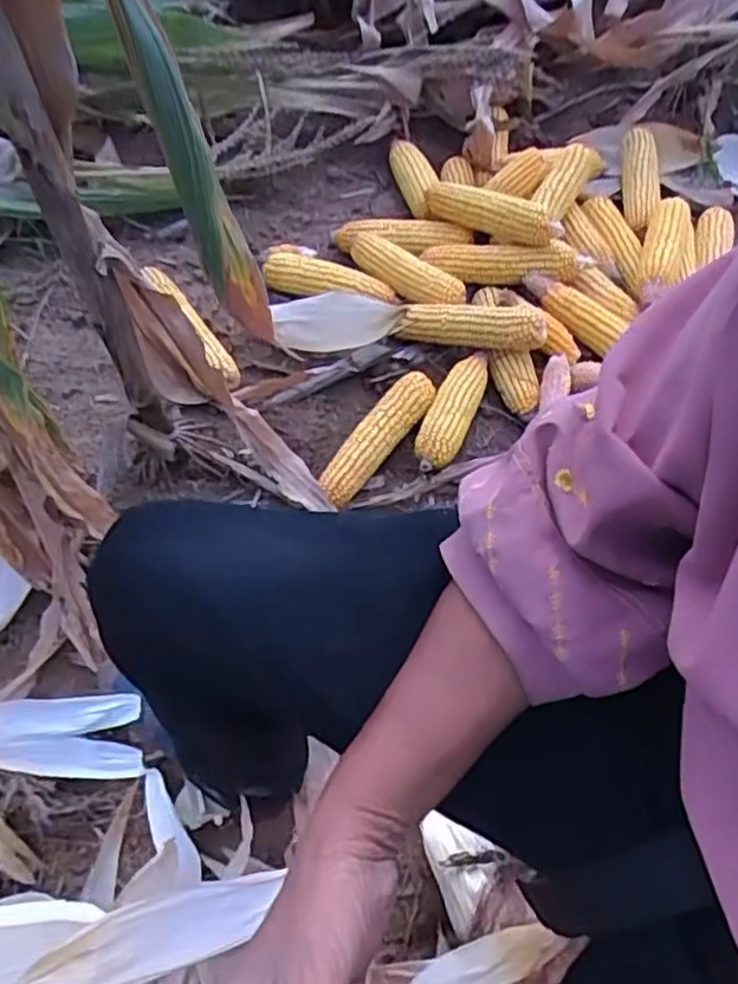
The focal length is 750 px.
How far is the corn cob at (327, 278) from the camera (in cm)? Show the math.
Endpoints: (263, 272), (391, 288)
True span ≈ 18.3 cm
Apparent span = √((391 - 263)² + (288 - 272)²) = 129 px
Depth = focal length × true span / apparent span = 750 × 18.3 / 129 = 106.4 cm
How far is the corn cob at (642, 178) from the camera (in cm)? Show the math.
Endpoints: (640, 125), (642, 232)
True span ≈ 16.7 cm
Apparent span = √((642 - 640)² + (232 - 125)²) = 107 px
Depth = focal length × true span / apparent span = 750 × 16.7 / 107 = 117.1 cm
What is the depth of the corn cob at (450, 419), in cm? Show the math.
Endpoints: (476, 353), (425, 471)
True span ≈ 16.5 cm
Apparent span = √((476 - 425)² + (471 - 353)²) = 129 px
Depth = focal length × true span / apparent span = 750 × 16.5 / 129 = 95.9 cm
